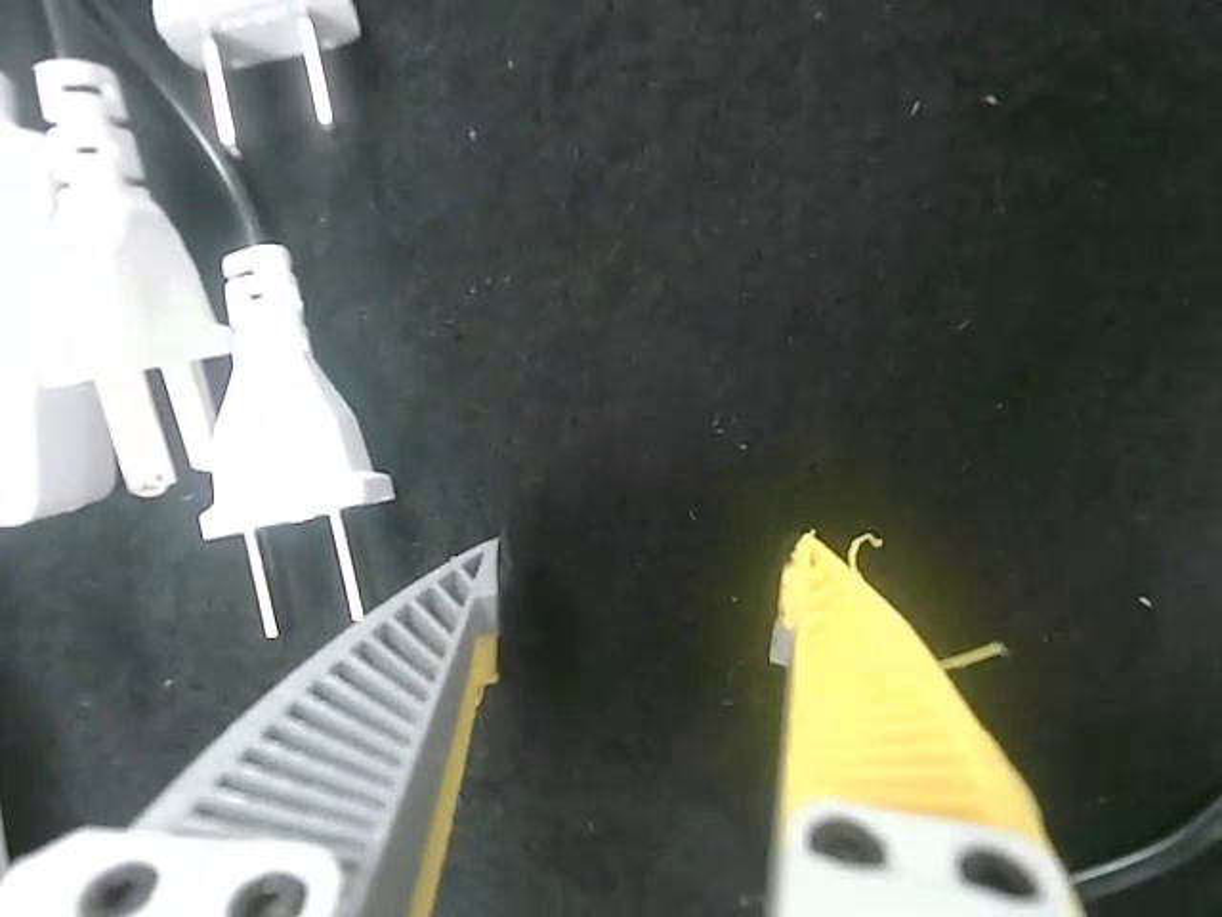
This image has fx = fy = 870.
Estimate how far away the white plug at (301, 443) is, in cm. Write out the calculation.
Real size ~ 1.9 cm
Opposite edges: (215, 436), (365, 449)
Apparent size = sqrt((365 - 215)**2 + (449 - 436)**2) = 151 px
Depth = focal length * real size / apparent size = 870 * 1.9 / 151 = 10.9 cm
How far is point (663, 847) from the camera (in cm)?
13.0
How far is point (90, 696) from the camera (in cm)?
13.0
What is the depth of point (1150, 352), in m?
0.126
